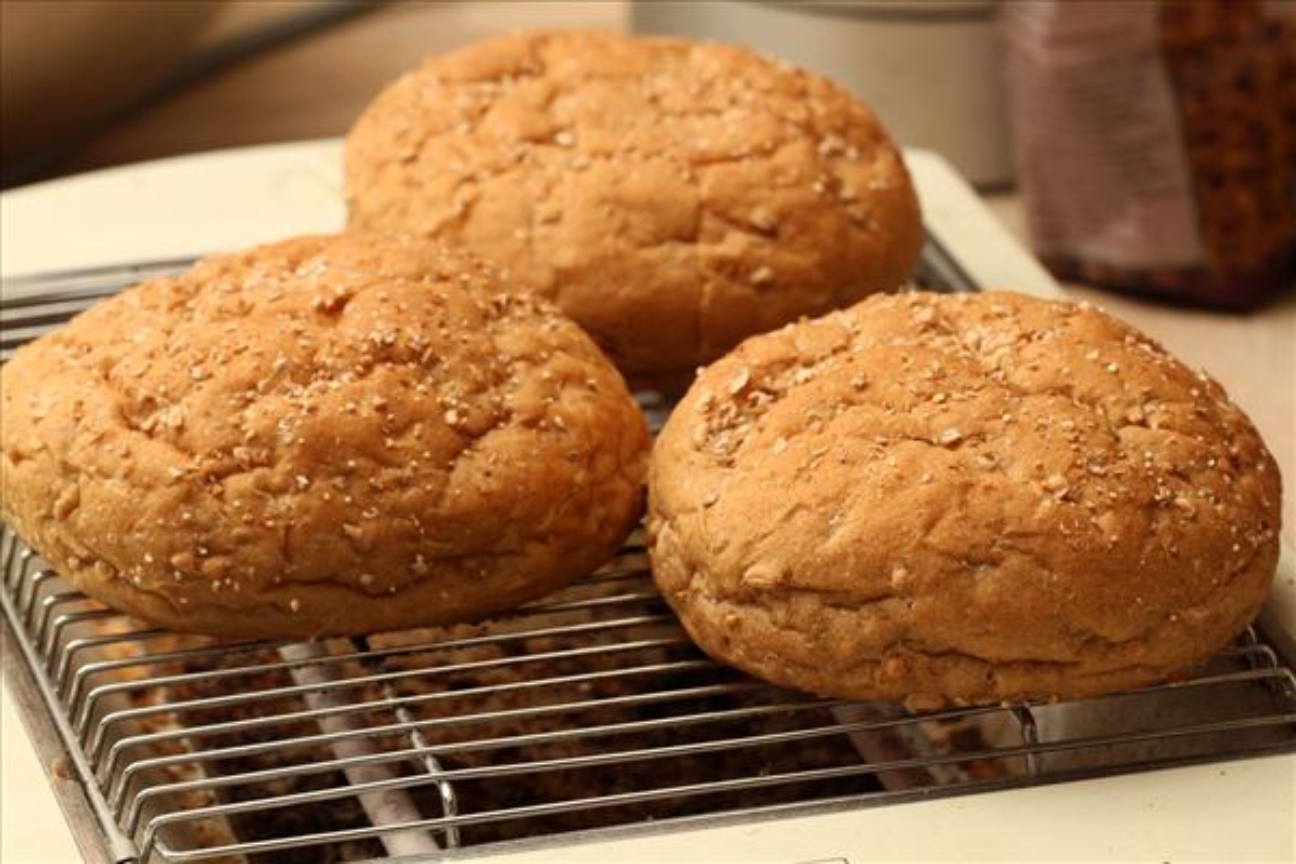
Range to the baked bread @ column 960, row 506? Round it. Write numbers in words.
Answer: twenty-nine inches
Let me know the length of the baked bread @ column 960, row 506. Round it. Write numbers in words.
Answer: six inches
